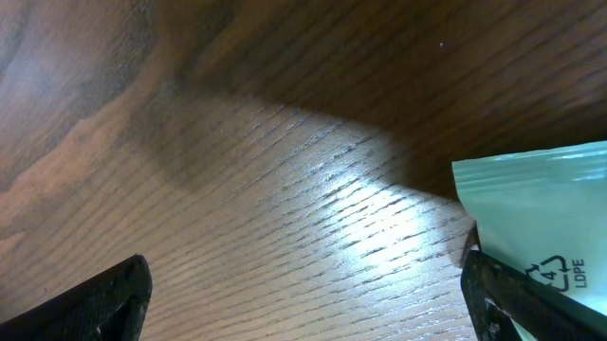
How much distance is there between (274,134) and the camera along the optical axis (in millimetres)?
97

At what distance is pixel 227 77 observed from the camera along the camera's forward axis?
9.3cm

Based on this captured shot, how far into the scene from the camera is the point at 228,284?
133 millimetres

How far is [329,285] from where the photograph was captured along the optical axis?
0.386 ft

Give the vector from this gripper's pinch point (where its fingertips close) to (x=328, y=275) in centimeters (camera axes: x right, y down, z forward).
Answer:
(1.1, 0.5, 2.1)

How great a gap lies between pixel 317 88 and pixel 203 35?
0.037 m

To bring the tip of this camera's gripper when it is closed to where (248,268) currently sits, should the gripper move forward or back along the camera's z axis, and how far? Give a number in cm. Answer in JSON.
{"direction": "forward", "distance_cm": 3.0}

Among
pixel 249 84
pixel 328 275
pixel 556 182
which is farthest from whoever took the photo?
pixel 328 275

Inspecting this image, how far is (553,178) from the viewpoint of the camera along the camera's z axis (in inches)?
2.80

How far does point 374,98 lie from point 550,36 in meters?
0.041

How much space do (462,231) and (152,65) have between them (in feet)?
0.362

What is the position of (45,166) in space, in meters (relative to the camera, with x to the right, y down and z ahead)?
(-0.110, -0.001, 0.131)

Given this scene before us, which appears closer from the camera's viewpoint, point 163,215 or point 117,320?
point 117,320

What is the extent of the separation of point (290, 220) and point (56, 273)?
146 mm

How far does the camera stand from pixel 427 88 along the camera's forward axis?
8.0 centimetres

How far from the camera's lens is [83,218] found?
5.49 inches

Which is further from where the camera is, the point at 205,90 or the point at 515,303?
the point at 205,90

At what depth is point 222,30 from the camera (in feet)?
0.286

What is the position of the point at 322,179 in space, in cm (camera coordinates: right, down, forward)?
(0.7, 0.3, 9.9)

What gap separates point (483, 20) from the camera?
7.1cm

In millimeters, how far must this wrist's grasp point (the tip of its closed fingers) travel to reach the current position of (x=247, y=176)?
39

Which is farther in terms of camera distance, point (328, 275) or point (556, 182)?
point (328, 275)

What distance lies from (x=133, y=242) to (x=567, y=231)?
0.155 metres

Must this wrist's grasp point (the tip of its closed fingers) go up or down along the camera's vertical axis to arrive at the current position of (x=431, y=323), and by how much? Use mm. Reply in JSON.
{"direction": "down", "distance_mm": 22}

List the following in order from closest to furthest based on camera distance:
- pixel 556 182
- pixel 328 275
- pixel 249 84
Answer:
pixel 556 182, pixel 249 84, pixel 328 275

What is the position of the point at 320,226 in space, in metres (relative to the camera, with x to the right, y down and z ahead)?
(0.007, 0.020, 0.107)

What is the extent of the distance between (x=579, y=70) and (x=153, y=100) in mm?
118
